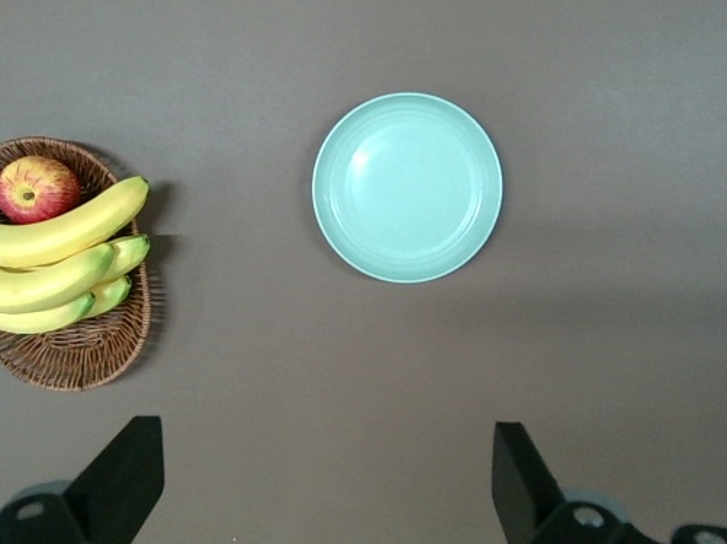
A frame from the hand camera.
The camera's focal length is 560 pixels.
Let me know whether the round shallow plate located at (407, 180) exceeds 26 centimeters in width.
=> no
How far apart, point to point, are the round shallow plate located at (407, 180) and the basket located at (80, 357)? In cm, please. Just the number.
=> 42
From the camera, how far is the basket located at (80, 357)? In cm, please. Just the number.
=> 64
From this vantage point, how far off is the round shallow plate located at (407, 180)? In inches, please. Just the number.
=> 24
